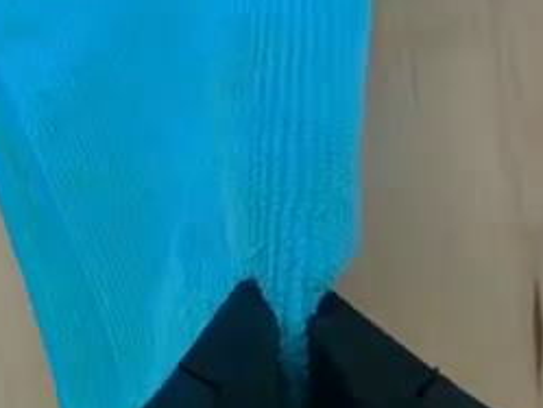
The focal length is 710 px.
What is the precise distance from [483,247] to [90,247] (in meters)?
0.112

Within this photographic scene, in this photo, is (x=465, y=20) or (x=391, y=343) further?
(x=465, y=20)

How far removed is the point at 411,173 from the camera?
0.671ft

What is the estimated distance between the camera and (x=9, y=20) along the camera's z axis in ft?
0.684

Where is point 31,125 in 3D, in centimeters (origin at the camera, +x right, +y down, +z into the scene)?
(-7.2, -2.3, 20.6)

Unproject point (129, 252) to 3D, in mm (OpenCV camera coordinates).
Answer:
(-41, 14, 202)

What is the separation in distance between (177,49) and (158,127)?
0.92 inches

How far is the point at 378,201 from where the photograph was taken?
0.205 metres

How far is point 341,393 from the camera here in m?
0.073

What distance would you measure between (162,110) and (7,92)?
0.161ft

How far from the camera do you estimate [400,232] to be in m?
0.204

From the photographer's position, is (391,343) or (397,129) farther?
(397,129)

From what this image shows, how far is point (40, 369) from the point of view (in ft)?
0.696

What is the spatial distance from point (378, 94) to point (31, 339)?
0.128m

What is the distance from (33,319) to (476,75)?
150 mm

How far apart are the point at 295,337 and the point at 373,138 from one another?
124 millimetres

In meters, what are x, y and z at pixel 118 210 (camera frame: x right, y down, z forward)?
(-0.045, 0.002, 0.203)

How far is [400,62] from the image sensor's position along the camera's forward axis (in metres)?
0.206

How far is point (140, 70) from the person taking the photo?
0.204 m

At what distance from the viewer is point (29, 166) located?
208 mm
